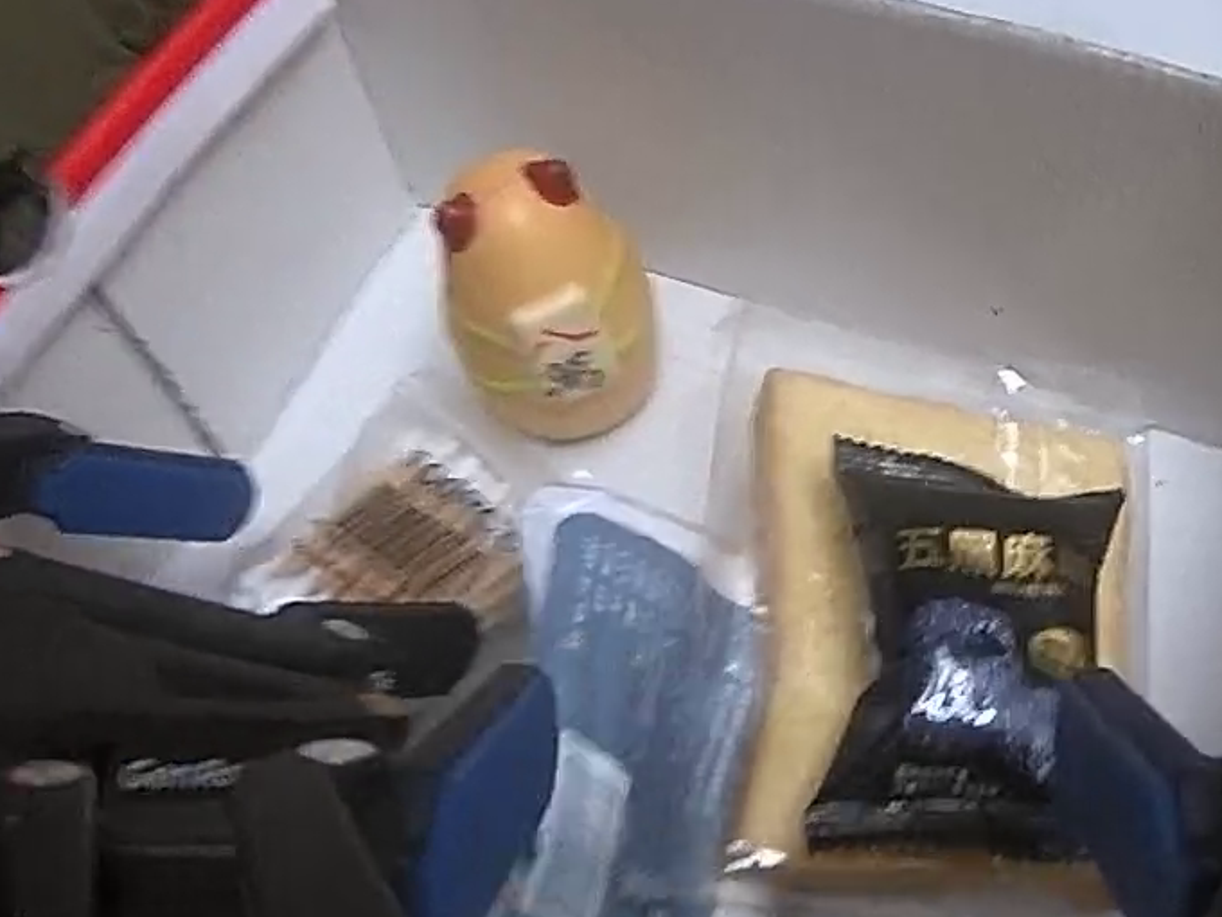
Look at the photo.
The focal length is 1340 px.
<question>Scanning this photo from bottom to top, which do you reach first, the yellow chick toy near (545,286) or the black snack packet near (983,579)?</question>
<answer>the black snack packet</answer>
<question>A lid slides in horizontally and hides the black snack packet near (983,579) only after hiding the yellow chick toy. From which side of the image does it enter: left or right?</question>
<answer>left</answer>
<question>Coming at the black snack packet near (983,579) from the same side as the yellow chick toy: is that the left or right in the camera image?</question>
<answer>left</answer>
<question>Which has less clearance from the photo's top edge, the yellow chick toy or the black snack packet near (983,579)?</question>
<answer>the yellow chick toy</answer>
